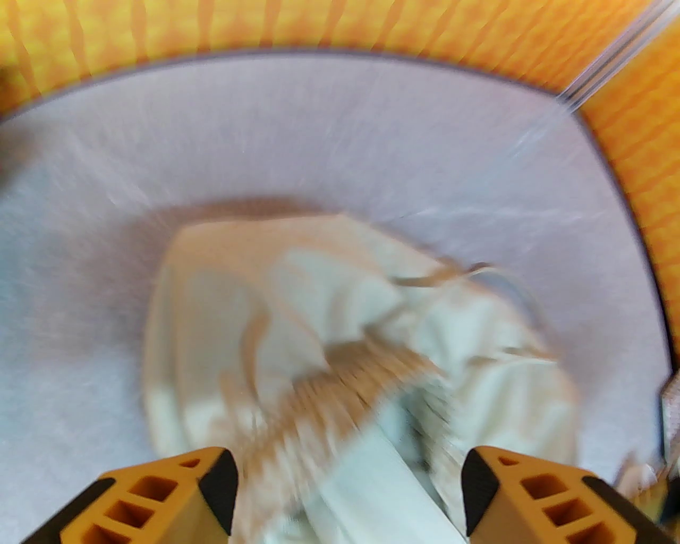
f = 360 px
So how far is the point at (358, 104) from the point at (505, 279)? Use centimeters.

Around 22.9 cm.

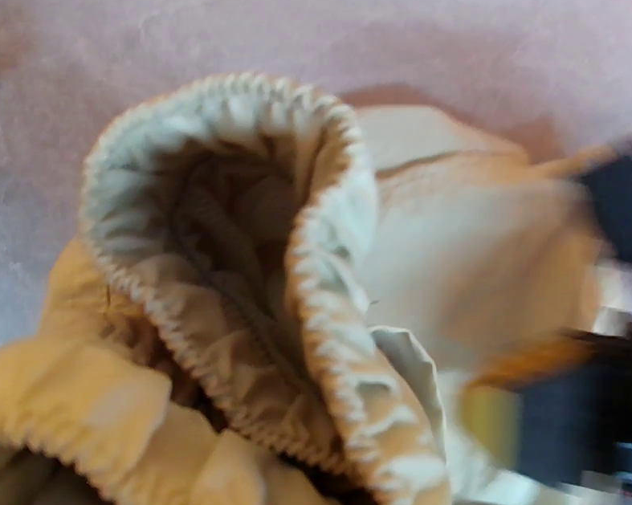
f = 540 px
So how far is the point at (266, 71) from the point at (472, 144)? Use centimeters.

Around 12.5 cm.

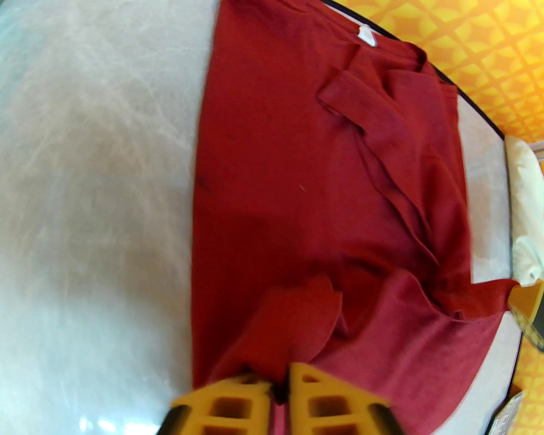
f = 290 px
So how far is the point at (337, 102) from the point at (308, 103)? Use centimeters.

Around 2.3 cm.

